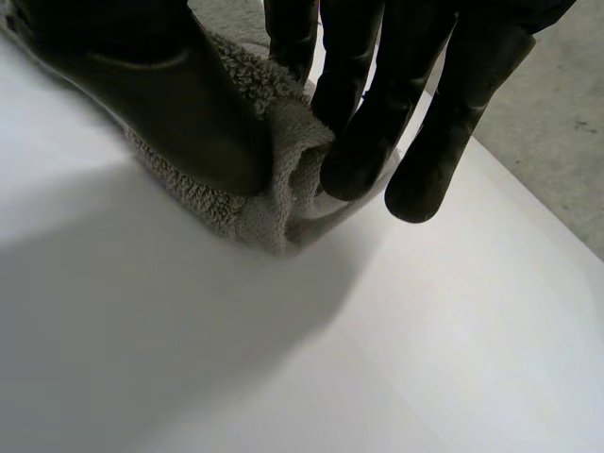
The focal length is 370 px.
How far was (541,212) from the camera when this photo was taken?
0.518 meters

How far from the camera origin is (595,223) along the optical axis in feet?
1.768

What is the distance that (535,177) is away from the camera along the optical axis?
1.839 feet

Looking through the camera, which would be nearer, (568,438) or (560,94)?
(568,438)

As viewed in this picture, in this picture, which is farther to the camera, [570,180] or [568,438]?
[570,180]

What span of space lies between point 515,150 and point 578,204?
11.8 centimetres

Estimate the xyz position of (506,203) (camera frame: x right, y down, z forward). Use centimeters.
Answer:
(24.5, -2.4, 43.6)

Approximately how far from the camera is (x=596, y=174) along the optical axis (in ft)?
1.709

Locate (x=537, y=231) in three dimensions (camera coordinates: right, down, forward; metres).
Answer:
(0.277, 0.010, 0.429)

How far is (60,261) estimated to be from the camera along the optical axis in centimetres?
10.9

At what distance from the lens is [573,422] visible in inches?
7.47

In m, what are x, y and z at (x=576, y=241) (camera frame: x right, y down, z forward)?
(0.398, 0.025, 0.529)

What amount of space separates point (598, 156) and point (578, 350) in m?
0.389

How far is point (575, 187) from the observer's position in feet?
1.767

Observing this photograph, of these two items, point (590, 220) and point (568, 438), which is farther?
point (590, 220)

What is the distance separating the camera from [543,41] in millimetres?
507

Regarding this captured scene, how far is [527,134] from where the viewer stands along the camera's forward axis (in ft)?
1.802

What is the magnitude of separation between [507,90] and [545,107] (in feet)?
0.186

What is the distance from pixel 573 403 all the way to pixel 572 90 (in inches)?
18.63

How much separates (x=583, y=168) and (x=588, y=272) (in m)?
0.174

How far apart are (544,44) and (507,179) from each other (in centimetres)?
18.9
